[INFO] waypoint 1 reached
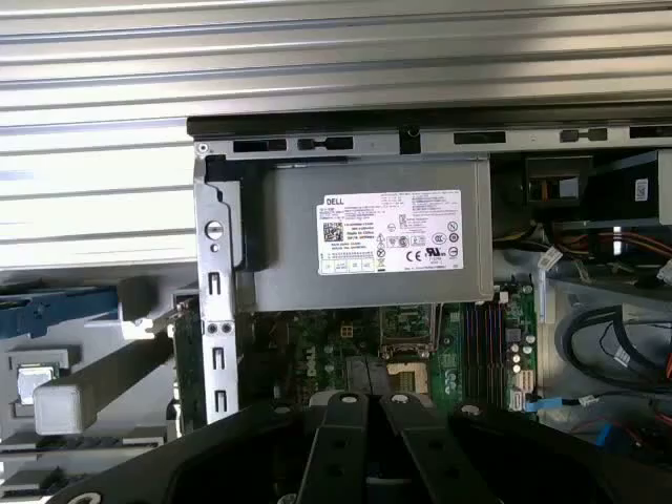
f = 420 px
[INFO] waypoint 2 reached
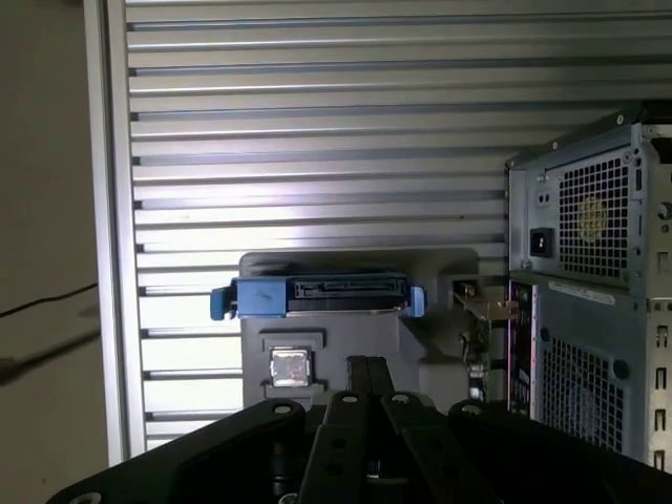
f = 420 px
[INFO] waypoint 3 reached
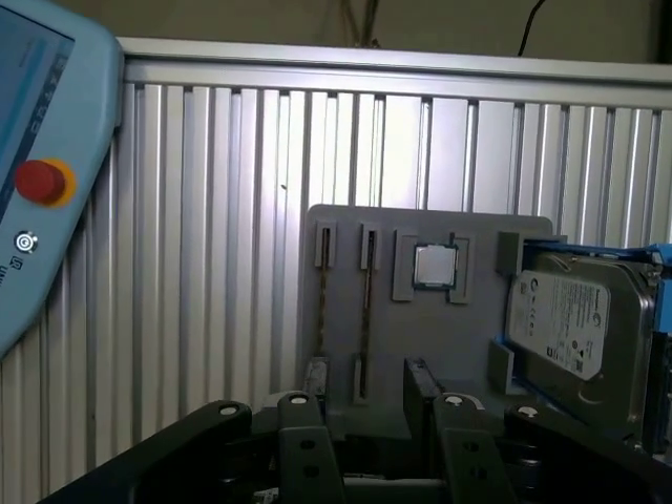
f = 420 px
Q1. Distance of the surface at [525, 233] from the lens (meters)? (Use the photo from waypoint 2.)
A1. 0.365

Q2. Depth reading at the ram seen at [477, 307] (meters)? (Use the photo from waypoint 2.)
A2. 0.284

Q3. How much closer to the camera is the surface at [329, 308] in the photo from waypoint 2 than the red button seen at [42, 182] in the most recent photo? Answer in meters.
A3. 0.068

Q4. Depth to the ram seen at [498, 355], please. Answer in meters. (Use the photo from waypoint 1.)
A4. 0.365

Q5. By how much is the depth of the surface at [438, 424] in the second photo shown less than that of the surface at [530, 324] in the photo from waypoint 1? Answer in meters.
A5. 0.269

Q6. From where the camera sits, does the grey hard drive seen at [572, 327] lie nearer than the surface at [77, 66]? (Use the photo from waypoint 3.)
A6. Yep

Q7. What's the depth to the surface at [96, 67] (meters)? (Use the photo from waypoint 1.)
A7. 0.369

